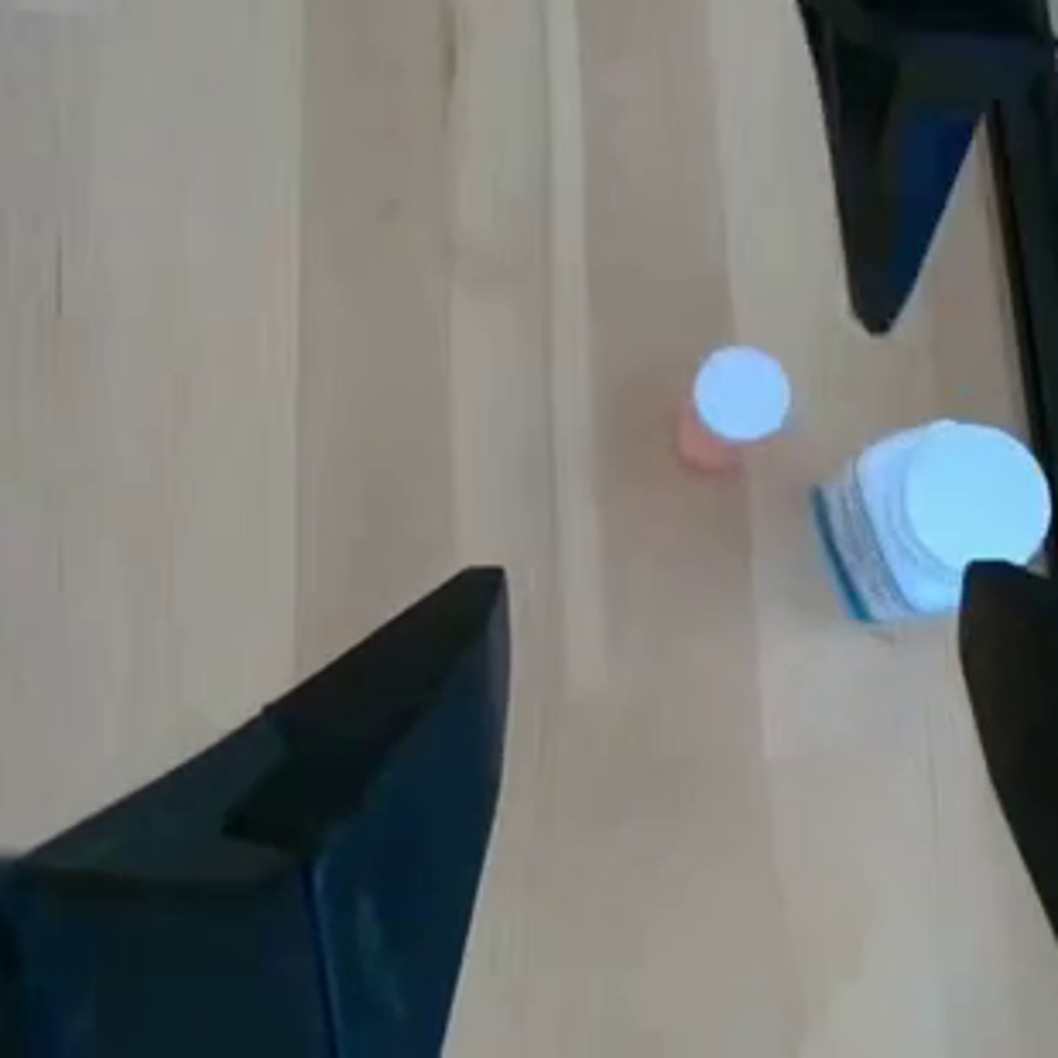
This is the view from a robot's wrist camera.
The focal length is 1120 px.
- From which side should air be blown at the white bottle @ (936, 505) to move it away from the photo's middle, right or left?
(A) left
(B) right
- (A)
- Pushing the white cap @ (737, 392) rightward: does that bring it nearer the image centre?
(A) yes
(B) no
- (B)
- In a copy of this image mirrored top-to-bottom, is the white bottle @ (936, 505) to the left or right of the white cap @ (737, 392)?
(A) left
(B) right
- (B)
